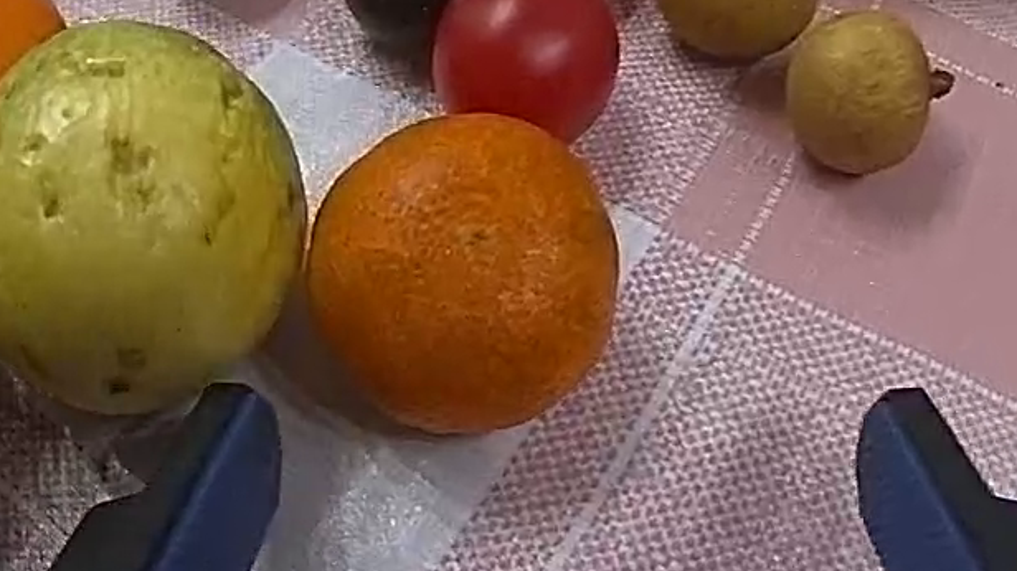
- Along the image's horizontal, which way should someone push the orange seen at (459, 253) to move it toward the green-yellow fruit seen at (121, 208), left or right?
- left
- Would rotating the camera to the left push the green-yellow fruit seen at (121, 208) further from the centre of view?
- no
